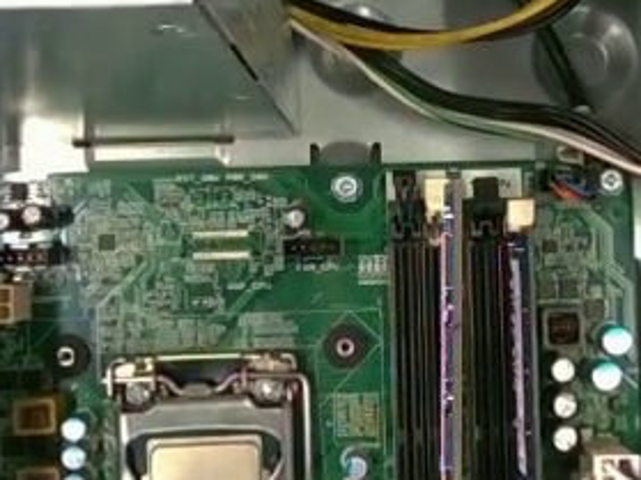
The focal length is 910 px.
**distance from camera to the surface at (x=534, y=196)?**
Approx. 24.6 cm

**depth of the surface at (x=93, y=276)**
Approx. 25.3 cm

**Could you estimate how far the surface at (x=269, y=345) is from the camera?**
Approx. 25.0 cm

